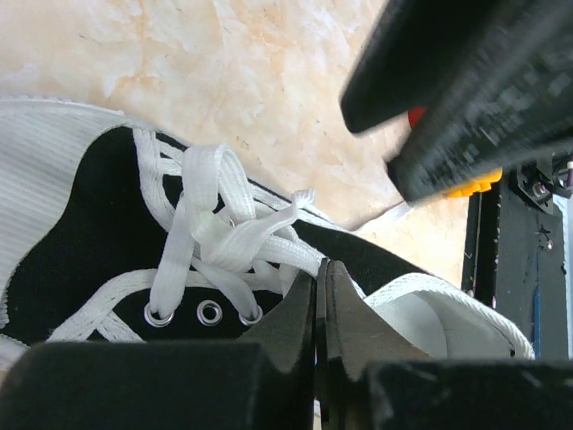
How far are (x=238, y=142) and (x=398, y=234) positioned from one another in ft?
0.409

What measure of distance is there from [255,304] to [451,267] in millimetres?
212

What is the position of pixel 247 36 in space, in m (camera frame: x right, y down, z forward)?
(-0.022, -0.101, 0.248)

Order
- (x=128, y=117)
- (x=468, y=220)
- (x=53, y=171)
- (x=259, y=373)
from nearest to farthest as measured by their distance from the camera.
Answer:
(x=259, y=373), (x=53, y=171), (x=128, y=117), (x=468, y=220)

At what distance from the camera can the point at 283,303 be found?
4.06 inches

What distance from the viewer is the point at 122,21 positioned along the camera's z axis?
0.206 meters

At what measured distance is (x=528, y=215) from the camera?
0.389m

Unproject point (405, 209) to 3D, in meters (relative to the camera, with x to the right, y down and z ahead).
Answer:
(0.083, -0.004, 0.294)

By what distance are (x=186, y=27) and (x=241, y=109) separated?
0.049 m

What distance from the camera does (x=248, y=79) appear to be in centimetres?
24.1

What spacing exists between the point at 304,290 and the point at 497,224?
0.298m

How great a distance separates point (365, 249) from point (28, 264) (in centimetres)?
11.8

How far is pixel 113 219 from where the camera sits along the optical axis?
0.141 meters

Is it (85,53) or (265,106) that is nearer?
(85,53)

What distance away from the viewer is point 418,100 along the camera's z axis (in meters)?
0.112

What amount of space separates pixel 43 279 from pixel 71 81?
0.097 m

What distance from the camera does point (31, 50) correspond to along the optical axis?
0.179m

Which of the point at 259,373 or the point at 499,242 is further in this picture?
the point at 499,242

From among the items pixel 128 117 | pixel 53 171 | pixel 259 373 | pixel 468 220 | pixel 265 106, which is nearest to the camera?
pixel 259 373

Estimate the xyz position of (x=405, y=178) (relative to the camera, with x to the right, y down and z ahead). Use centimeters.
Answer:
(2.5, -0.8, 8.8)

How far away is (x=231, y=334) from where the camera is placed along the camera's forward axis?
0.458 ft

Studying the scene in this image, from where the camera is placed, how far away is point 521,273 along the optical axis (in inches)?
14.05

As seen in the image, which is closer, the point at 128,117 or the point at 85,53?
the point at 128,117
